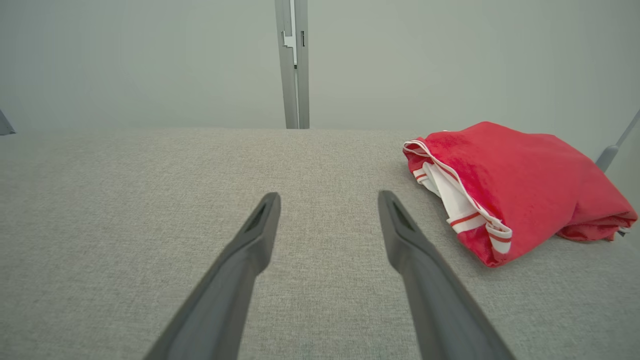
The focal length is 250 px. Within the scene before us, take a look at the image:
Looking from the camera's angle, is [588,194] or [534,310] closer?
[534,310]

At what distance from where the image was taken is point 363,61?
649 millimetres

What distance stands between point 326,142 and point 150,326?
12.31 inches

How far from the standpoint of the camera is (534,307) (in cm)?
18.5

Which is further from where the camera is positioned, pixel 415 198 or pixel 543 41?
pixel 543 41

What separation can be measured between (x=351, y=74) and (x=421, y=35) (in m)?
0.194

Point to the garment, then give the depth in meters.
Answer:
[524,184], 0.222 meters

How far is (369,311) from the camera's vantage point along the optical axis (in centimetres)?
18.2

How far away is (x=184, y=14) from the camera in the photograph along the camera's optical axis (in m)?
0.600

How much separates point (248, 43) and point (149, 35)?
266mm

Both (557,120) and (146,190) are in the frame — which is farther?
(557,120)

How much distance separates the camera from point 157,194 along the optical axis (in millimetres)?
282

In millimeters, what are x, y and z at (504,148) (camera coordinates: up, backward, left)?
(33, -256, -196)

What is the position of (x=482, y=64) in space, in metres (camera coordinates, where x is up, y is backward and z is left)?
(0.300, -0.630, -0.429)

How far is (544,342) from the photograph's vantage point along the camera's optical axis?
0.165m

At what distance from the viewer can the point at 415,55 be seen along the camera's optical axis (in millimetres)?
631

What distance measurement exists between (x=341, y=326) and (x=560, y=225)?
0.216 meters

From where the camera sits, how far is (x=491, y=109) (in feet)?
2.276
